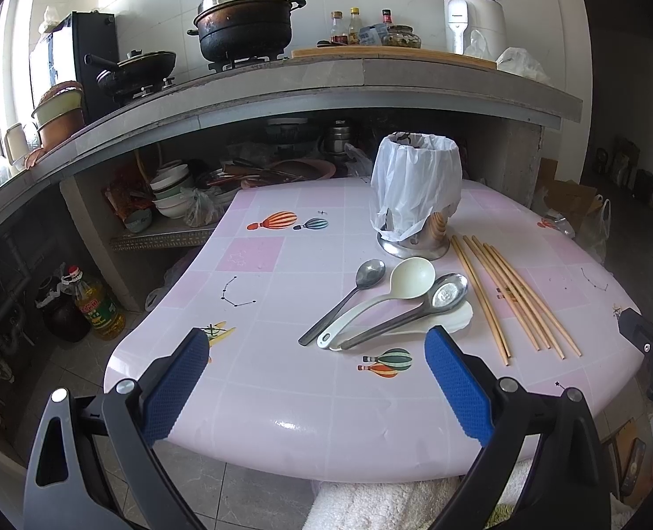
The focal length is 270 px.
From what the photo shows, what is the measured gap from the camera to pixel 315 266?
396 millimetres

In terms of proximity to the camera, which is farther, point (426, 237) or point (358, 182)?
point (358, 182)

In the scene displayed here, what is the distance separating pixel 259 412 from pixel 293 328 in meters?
0.112

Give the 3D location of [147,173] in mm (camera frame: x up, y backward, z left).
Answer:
(395, -950, 785)

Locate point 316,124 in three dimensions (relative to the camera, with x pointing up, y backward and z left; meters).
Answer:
(0.522, -0.913, 0.034)

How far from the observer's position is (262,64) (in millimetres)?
403

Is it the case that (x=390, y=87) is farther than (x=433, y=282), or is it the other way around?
(x=390, y=87)

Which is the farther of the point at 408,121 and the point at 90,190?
the point at 408,121

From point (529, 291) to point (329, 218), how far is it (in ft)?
1.204

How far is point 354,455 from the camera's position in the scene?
179mm

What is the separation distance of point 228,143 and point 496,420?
3.755 ft

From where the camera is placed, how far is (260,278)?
38.1 cm

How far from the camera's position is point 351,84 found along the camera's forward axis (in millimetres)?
432

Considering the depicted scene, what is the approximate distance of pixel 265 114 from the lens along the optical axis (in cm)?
51.5

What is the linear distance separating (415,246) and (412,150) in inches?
5.70

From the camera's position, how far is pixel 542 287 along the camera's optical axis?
1.020 feet

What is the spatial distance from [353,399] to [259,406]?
86 millimetres

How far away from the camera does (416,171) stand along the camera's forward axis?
0.990ft

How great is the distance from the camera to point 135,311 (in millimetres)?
974

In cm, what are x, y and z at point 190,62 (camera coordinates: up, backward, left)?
(85.4, -79.7, 56.8)

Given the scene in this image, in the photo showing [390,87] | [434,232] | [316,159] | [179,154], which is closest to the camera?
[434,232]

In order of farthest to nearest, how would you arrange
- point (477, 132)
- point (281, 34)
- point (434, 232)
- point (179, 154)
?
point (179, 154) > point (477, 132) > point (281, 34) > point (434, 232)

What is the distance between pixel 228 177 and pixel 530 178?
34.59 inches
